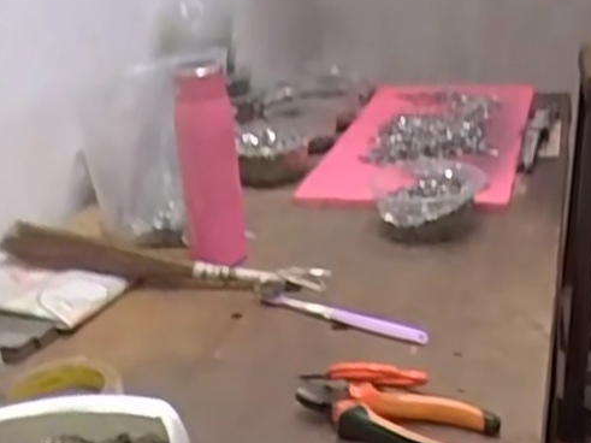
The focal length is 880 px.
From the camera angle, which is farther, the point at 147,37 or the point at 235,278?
the point at 147,37

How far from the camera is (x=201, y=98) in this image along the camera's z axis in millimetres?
914

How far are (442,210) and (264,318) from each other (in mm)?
258

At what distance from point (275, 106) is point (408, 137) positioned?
327mm

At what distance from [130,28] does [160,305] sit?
28.86 inches

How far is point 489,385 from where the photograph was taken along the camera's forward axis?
0.690 meters

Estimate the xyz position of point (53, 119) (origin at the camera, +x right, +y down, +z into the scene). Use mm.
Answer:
(-275, -116, 1011)

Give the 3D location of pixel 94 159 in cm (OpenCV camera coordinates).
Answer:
(-22.9, -7.1, 101.2)

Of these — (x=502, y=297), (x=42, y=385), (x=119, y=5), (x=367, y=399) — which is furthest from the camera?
(x=119, y=5)

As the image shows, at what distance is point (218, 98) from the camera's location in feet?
3.015

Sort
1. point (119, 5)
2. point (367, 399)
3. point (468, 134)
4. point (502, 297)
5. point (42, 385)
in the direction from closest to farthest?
1. point (367, 399)
2. point (42, 385)
3. point (502, 297)
4. point (468, 134)
5. point (119, 5)

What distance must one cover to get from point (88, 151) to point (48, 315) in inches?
9.29

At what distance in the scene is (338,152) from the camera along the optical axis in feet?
4.360

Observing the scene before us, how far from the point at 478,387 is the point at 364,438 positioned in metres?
0.110

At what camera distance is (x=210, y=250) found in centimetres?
97.8

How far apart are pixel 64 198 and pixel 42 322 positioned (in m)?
0.268

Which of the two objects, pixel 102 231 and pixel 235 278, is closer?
pixel 235 278

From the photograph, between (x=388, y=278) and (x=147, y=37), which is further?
(x=147, y=37)

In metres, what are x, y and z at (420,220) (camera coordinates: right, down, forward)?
(0.142, -0.001, 0.998)

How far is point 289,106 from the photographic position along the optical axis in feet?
4.903

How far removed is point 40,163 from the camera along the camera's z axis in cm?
105.8

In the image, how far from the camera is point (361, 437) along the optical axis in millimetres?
642

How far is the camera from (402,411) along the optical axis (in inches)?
26.34
